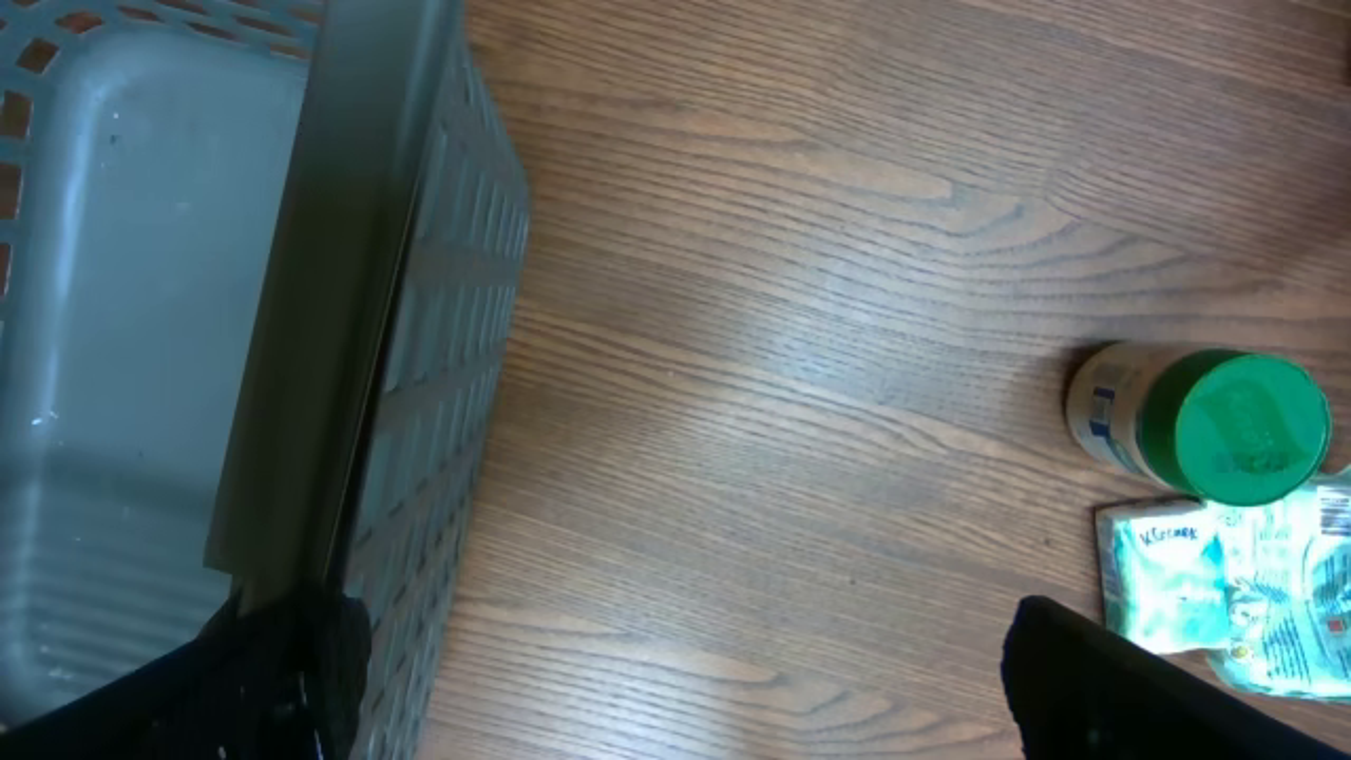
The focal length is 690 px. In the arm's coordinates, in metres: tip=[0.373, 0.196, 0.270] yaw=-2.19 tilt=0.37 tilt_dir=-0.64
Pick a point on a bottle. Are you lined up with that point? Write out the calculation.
Bottle: pixel (1208, 419)
Spot straight below the gripper: (673, 398)
Error right in the image ≈ 0.225 m
Error up in the image ≈ 0.003 m
Image right, in the arm's axes = (cos(yaw), sin(yaw)) = (cos(-2.19), sin(-2.19)) = (-0.580, -0.814)
Image up, in the arm's axes = (-sin(yaw), cos(yaw)) = (0.814, -0.580)
Move = error right × image right + error up × image up = 0.225 × (-0.580, -0.814) + 0.003 × (0.814, -0.580) = (-0.128, -0.185) m
Target = tip + move = (0.373, 0.196) + (-0.128, -0.185) = (0.245, 0.011) m
Length of the move = √((-0.128)² + (-0.185)²) = 0.225 m
Lined up (within 0.02 m)? 0.225 ≥ 0.02, so no
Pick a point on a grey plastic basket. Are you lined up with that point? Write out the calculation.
Grey plastic basket: pixel (161, 161)
Spot straight below the gripper: (673, 398)
Error right in the image ≈ -0.264 m
Error up in the image ≈ 0.120 m
Image right, in the arm's axes = (cos(yaw), sin(yaw)) = (cos(-2.19), sin(-2.19)) = (-0.580, -0.814)
Image up, in the arm's axes = (-sin(yaw), cos(yaw)) = (0.814, -0.580)
Move = error right × image right + error up × image up = -0.264 × (-0.580, -0.814) + 0.120 × (0.814, -0.580) = (0.251, 0.145) m
Target = tip + move = (0.373, 0.196) + (0.251, 0.145) = (0.624, 0.341) m
Length of the move = √(0.251² + 0.145²) = 0.290 m
Lined up (within 0.02 m)? 0.290 ≥ 0.02, so no
